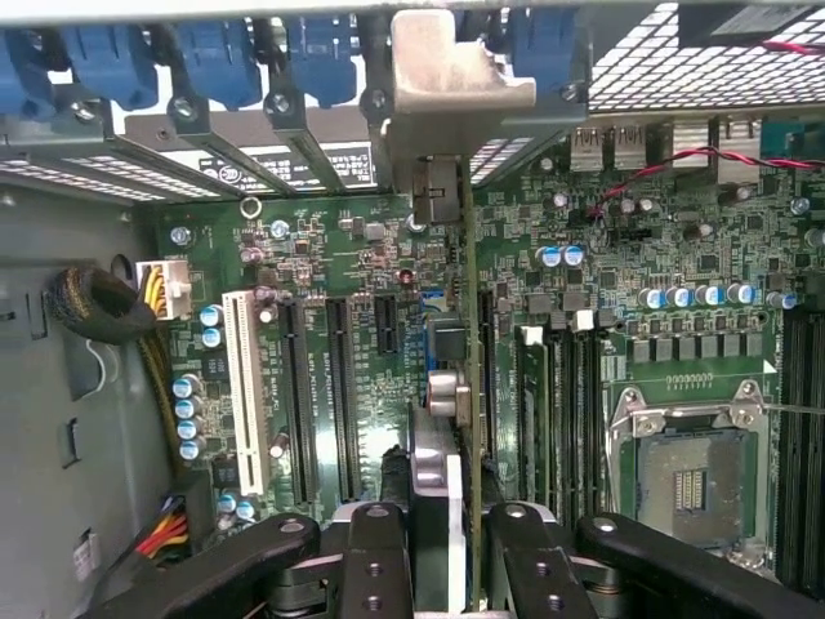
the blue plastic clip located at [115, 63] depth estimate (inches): 4
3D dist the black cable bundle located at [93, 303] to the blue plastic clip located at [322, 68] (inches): 4
